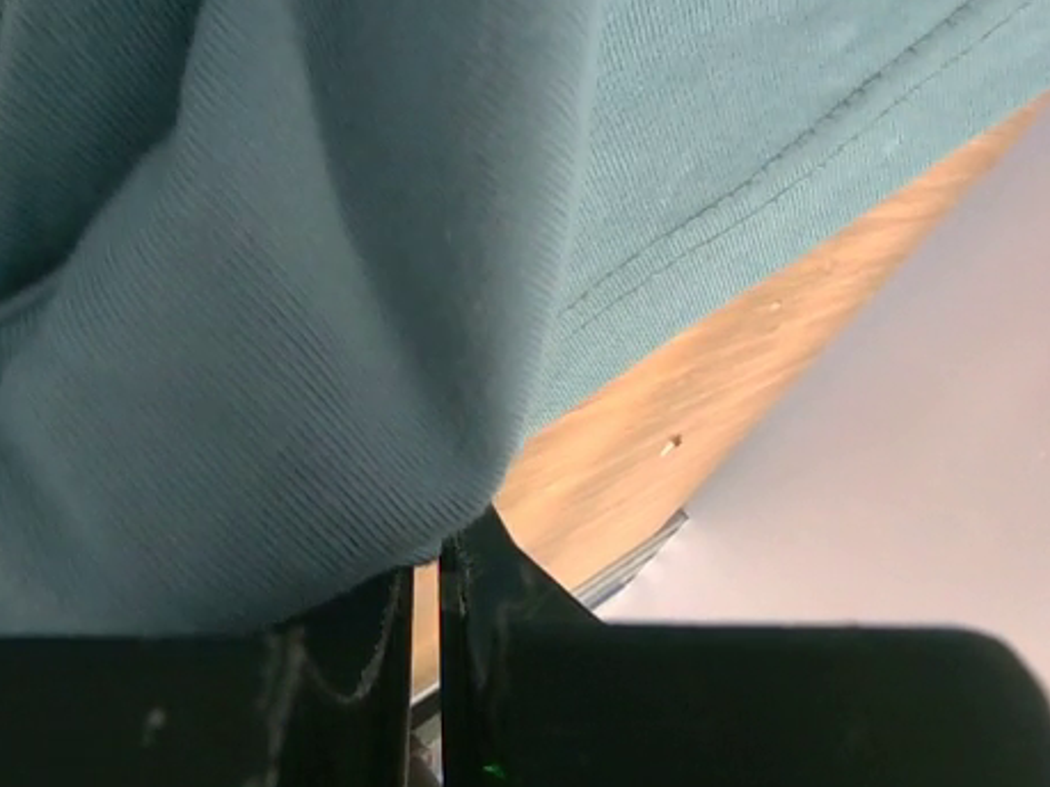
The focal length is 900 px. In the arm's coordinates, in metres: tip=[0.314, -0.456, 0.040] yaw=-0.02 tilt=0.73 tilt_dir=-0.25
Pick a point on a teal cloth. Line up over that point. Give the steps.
Teal cloth: at (200, 175)
Where the gripper would land: (342, 383)
Error right in the picture ~ -0.019 m
Error up in the picture ~ 0.076 m
Picture right, in the arm's axes = (cos(yaw), sin(yaw)) = (cos(-0.02), sin(-0.02)) = (1.000, -0.020)
Picture up, in the arm's axes = (-sin(yaw), cos(yaw)) = (0.020, 1.000)
Move = error right * picture right + error up * picture up = -0.019 * (1.000, -0.020) + 0.076 * (0.020, 1.000) = (-0.017, 0.076) m
Target = tip + move = (0.314, -0.456) + (-0.017, 0.076) = (0.297, -0.380) m
Distance to move = sqrt((-0.017)**2 + 0.076**2) = 0.078 m
Lined up to begin with (within 0.02 m)? 0.078 >= 0.02, so no
